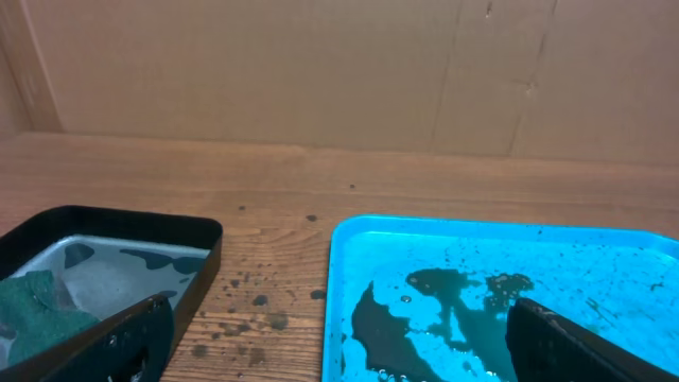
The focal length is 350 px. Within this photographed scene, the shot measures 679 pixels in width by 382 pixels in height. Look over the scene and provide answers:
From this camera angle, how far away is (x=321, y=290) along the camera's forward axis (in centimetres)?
32.3

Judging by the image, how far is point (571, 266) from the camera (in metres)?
0.365

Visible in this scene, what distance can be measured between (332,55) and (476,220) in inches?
12.94

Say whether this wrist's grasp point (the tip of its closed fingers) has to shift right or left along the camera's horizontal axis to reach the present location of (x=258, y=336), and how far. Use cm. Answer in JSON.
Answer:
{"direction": "left", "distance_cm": 6.5}

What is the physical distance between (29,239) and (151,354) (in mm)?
334

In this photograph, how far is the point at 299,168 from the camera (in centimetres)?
53.6

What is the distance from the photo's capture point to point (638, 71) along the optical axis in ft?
1.809

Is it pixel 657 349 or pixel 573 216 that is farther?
pixel 573 216

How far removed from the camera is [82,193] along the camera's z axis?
440 mm

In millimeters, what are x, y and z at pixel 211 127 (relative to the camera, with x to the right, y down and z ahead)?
(-225, -112, 600)

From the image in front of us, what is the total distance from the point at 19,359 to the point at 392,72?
533mm

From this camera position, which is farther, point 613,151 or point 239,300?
point 613,151

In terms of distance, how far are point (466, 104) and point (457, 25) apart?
4.91 inches

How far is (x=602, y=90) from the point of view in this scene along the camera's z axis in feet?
1.857

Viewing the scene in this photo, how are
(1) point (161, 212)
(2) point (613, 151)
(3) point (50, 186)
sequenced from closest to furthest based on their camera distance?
(1) point (161, 212) < (3) point (50, 186) < (2) point (613, 151)

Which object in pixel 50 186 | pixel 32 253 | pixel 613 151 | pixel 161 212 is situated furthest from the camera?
pixel 613 151

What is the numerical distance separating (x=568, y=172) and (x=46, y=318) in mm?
695

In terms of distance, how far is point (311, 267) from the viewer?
34.8 cm

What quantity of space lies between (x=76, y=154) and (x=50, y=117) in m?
0.131

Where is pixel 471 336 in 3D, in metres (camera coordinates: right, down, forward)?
(0.108, 0.120, 0.283)

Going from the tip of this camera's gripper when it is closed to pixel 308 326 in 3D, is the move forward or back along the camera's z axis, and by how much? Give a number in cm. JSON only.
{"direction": "forward", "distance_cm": 19.2}

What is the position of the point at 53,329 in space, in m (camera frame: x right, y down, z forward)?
(-0.199, 0.096, 0.237)

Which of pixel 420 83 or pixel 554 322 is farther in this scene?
pixel 420 83

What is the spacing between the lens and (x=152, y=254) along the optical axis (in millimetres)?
342

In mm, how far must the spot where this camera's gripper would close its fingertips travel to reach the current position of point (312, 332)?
206

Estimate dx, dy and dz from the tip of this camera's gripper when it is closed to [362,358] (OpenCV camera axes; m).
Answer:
(0.018, 0.093, 0.167)

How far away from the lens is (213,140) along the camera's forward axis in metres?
0.608
